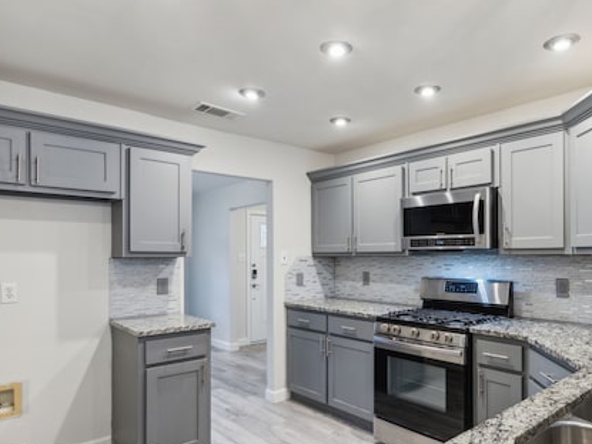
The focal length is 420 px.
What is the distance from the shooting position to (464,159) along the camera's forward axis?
9.87 ft

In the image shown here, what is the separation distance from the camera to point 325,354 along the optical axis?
11.7ft

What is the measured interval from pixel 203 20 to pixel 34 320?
7.15 feet

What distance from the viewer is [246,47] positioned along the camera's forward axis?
235 centimetres

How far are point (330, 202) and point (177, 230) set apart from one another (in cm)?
149

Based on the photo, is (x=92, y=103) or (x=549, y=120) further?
(x=92, y=103)

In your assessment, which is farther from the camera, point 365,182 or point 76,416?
point 365,182

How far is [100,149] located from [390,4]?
205cm

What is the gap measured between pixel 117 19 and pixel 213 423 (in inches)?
116

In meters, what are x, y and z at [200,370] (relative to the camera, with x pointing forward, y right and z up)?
(2.91, -0.63, -1.01)

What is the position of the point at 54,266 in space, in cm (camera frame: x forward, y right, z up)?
(304, -158, -31)

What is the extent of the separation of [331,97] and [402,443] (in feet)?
8.04

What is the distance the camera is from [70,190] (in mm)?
2886

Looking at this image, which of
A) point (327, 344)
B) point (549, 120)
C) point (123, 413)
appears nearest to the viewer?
point (549, 120)

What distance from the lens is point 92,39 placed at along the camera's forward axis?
2.34 metres

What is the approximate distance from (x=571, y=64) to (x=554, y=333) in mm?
1545

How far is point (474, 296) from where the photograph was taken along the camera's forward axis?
10.0 ft

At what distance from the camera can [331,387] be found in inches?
137

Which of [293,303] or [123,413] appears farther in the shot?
[293,303]

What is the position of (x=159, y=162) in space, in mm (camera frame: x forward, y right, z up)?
(3198, -944, 411)

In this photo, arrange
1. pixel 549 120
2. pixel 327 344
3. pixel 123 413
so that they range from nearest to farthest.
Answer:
pixel 549 120 < pixel 123 413 < pixel 327 344

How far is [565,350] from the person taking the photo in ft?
6.05

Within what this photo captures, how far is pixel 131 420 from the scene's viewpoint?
2.79 m
